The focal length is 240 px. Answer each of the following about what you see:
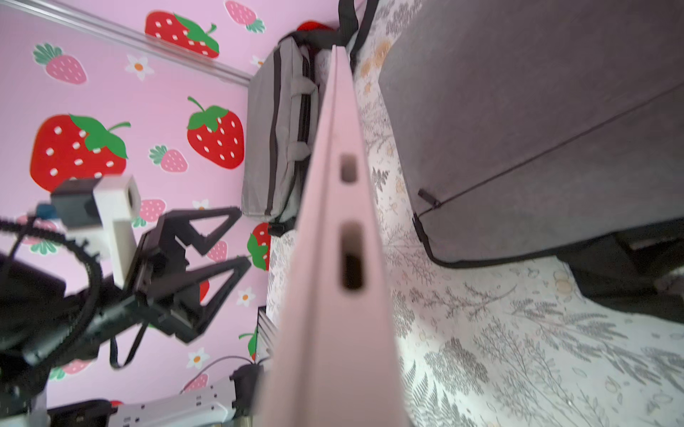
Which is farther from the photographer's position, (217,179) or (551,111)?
(217,179)

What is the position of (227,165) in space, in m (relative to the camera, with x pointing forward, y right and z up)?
(0.787, -0.361, 0.134)

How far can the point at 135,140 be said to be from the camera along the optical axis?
653 millimetres

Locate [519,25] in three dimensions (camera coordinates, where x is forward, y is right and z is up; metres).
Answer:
(0.206, 0.157, 0.148)

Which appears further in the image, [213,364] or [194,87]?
[213,364]

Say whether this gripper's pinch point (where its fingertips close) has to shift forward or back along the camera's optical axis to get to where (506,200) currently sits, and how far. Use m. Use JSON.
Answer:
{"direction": "forward", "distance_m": 0.118}

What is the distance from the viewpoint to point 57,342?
8.05 inches

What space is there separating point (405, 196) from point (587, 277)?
7.90 inches

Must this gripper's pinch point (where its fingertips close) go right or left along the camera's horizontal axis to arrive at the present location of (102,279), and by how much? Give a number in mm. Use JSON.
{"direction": "left", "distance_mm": 208}

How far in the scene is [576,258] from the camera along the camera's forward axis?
17.9 centimetres

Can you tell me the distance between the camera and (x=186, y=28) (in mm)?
605

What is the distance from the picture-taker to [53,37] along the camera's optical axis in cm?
56.2

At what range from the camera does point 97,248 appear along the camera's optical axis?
209 millimetres

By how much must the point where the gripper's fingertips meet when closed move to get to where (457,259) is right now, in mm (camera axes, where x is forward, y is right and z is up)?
(157, 126, 1)

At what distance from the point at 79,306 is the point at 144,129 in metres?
0.61

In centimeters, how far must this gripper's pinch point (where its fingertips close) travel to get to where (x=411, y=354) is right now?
28.0

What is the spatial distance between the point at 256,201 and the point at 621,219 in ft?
2.14

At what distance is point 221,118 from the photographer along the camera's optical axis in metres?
0.77

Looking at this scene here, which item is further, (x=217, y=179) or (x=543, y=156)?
(x=217, y=179)

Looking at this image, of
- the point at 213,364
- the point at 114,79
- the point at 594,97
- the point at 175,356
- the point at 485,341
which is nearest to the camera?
the point at 594,97

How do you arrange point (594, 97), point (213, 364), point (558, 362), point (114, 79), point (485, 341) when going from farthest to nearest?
point (213, 364) > point (114, 79) > point (485, 341) > point (558, 362) > point (594, 97)

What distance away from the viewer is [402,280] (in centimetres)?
34.2

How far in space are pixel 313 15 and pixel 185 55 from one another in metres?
0.41

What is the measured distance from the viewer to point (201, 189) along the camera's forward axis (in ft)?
2.45

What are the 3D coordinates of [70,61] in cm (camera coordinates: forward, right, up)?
(57.9, -64.8, 33.5)

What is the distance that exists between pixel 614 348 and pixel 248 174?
2.517 feet

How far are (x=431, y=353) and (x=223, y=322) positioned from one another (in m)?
0.73
